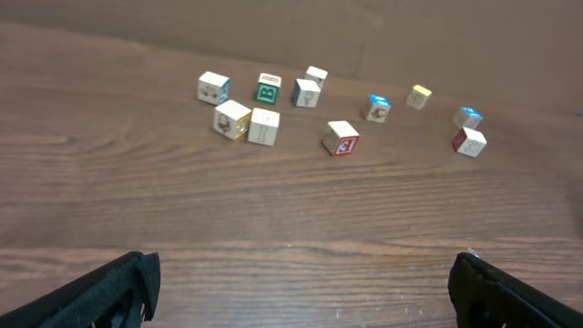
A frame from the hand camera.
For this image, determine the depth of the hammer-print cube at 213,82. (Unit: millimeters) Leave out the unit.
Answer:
368
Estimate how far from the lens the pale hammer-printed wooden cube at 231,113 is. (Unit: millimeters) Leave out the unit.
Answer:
328
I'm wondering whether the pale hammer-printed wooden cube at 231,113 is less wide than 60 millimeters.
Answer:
Yes
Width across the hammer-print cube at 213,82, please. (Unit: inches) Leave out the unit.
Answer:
1.5
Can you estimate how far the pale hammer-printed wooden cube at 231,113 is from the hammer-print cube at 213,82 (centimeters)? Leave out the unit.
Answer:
6.8
